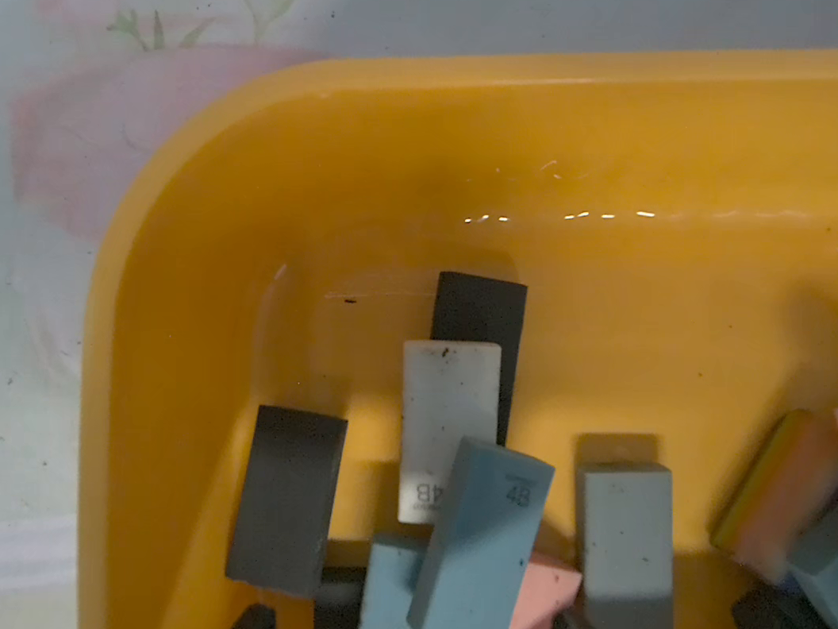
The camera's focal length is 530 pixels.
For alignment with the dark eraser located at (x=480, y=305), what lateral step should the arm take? Right: 0.018 m.
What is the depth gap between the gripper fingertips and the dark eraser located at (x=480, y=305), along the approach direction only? 0.070 m.
